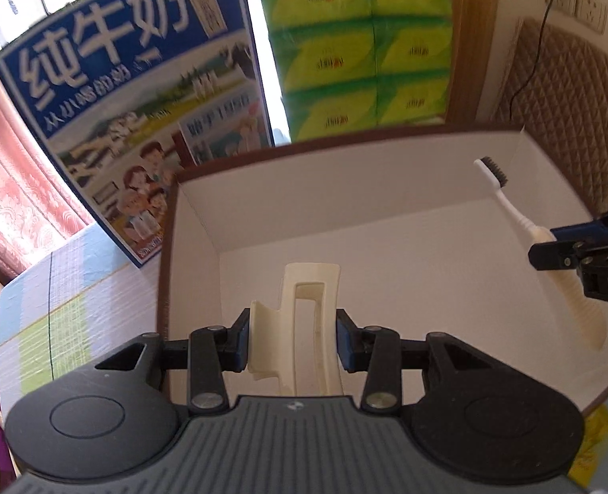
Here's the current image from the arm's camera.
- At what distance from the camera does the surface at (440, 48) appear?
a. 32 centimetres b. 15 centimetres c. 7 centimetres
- a
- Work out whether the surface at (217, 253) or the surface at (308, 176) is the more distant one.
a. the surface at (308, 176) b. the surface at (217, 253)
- b
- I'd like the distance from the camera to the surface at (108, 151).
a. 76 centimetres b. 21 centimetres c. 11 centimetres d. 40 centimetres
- b
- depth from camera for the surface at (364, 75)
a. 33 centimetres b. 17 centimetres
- a
